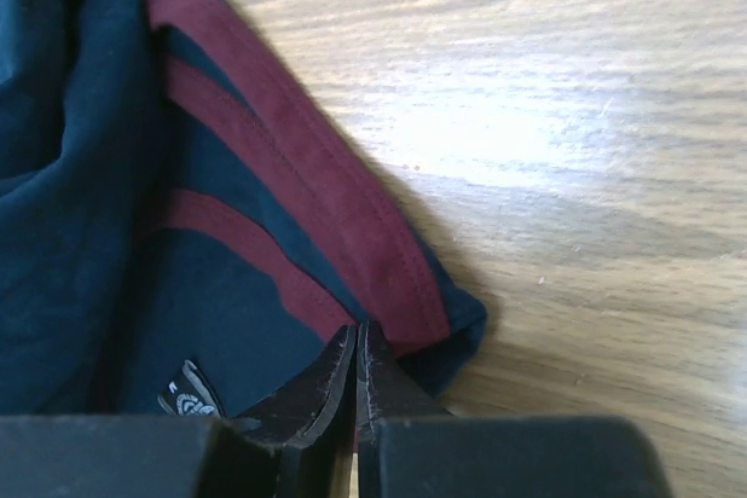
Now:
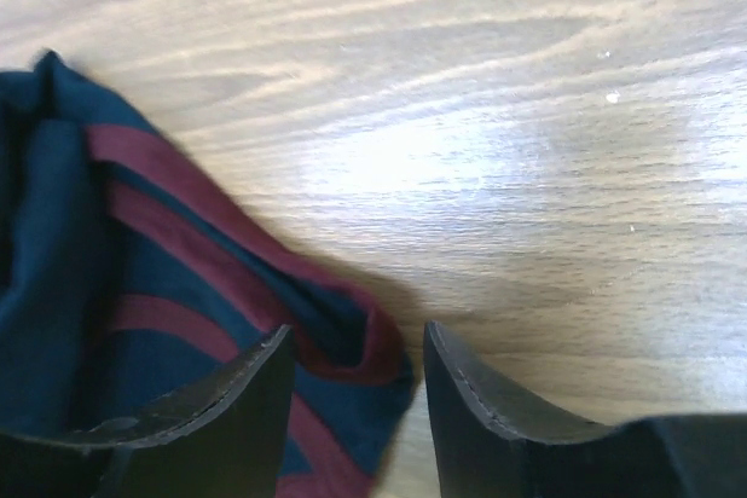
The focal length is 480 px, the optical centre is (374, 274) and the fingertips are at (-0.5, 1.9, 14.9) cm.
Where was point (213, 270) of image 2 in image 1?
[269, 169]
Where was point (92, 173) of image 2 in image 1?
[150, 45]
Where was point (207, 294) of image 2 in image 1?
[259, 195]
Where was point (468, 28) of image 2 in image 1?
out of view
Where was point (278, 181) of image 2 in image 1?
[357, 69]
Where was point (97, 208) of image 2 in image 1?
[155, 90]
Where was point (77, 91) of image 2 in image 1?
out of view
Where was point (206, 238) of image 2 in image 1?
[261, 131]
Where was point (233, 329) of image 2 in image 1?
[285, 238]
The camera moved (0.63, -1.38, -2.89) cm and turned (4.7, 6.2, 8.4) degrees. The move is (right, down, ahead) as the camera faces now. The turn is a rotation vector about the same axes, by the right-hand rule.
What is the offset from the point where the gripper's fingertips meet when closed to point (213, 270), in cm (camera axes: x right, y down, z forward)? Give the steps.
Same point in image 1: (269, 169)
Lens distortion: small
Without the rotation = (269, 169) rotated by (-4.7, -6.2, -8.4) degrees = (203, 227)
Shift in y = 227 - 270 = -43 px
Pixels from centre = 227 - 274 = -47 px
Depth = (focal length × move down - pixels from centre × move ahead) / shift = (480 × (-1.38) - (-47) × (-2.89)) / (-43) = (-662.4 - 135.83) / (-43) = -798.23 / (-43) = 18.6 cm
Right of the camera = (x - centre x) × depth / focal length = (213 - 374) × 18.6 / 480 = -6.2 cm
Down from the camera = (y - centre y) × depth / focal length = (270 - 274) × 18.6 / 480 = -0.2 cm
Offset = (right, down, depth) - fingertips = (-6.2, -0.2, 18.6) - (-0.5, 1.9, 14.9) = (-5.7, -2.1, 3.7) cm
Between the fingers? no
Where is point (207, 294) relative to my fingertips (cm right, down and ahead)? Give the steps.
Same point in image 1: (259, 195)
Lens distortion: small
Without the rotation = (259, 195) rotated by (-4.7, -6.2, -8.4) degrees = (196, 255)
Shift in y = 255 - 294 = -39 px
Pixels from centre = 255 - 274 = -19 px
Depth = (focal length × move down - pixels from centre × move ahead) / shift = (480 × (-1.38) - (-19) × (-2.89)) / (-39) = (-662.4 - 54.91) / (-39) = -717.31 / (-39) = 18.4 cm
Right of the camera = (x - centre x) × depth / focal length = (207 - 374) × 18.4 / 480 = -6.4 cm
Down from the camera = (y - centre y) × depth / focal length = (294 - 274) × 18.4 / 480 = 0.8 cm
Offset = (right, down, depth) - fingertips = (-6.4, 0.8, 18.4) - (-0.5, 1.9, 14.9) = (-5.9, -1.1, 3.5) cm
Between the fingers? no
